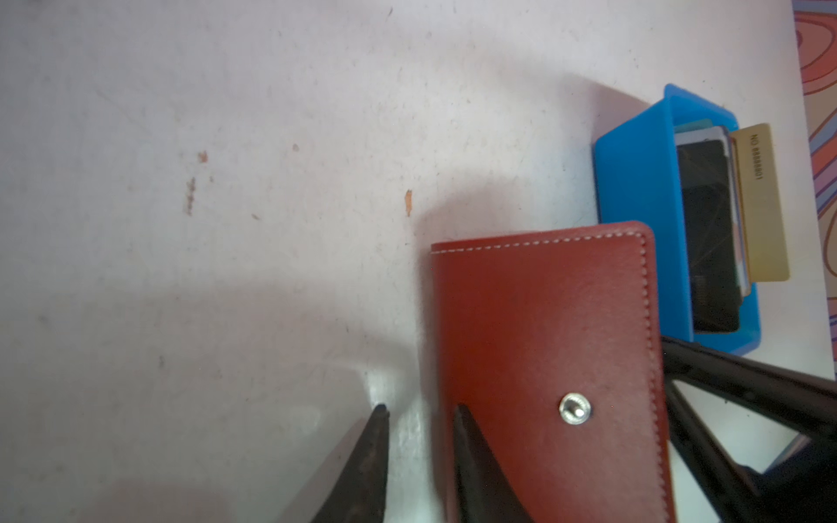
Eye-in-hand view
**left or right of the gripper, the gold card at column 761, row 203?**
right

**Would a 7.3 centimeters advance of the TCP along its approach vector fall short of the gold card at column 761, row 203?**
yep

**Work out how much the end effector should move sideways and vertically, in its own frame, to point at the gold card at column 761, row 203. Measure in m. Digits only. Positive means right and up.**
[0.199, 0.038]

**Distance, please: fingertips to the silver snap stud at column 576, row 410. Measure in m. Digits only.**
0.050

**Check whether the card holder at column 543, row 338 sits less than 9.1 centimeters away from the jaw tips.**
yep

